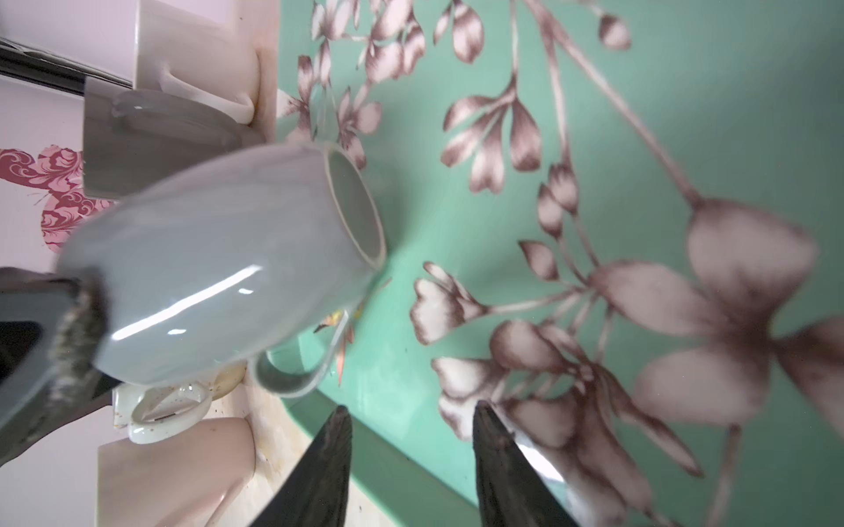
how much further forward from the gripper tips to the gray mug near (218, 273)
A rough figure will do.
2 centimetres more.
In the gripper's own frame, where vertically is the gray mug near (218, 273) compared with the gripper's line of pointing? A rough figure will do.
4 centimetres up in the wrist view.
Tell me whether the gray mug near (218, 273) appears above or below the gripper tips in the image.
The gray mug near (218, 273) appears above the gripper tips in the image.
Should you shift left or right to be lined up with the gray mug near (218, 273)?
Left, that's it.
